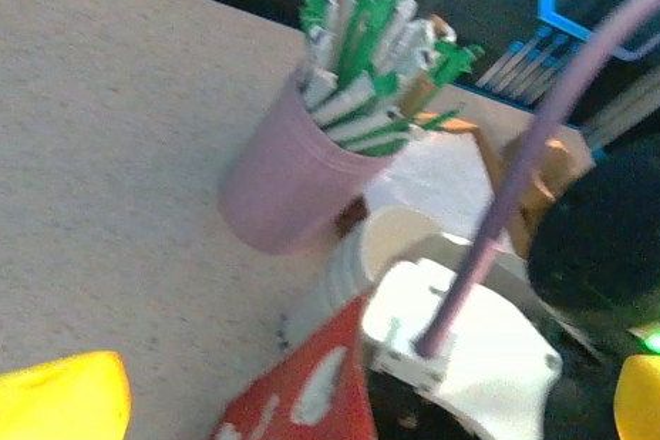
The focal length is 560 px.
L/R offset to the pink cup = 6 cm left
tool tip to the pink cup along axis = 30 cm
